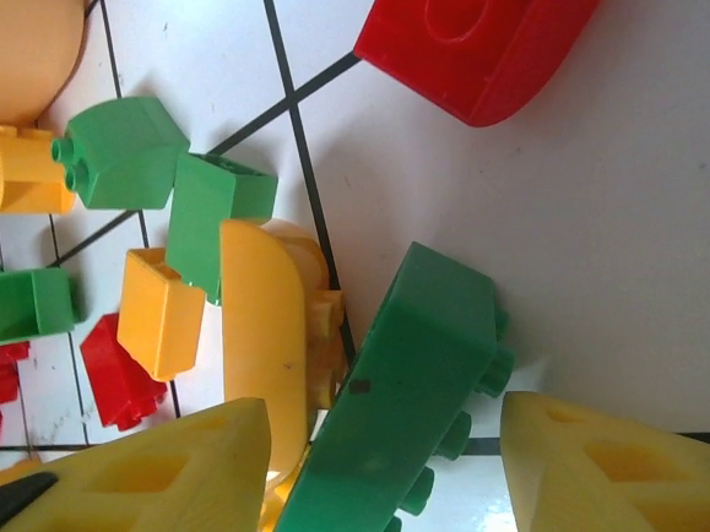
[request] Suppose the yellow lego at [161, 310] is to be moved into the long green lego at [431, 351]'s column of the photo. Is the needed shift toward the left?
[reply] no
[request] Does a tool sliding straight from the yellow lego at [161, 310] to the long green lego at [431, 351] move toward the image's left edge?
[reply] no
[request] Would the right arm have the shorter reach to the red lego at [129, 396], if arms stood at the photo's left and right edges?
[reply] no
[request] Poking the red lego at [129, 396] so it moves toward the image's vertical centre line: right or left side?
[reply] left
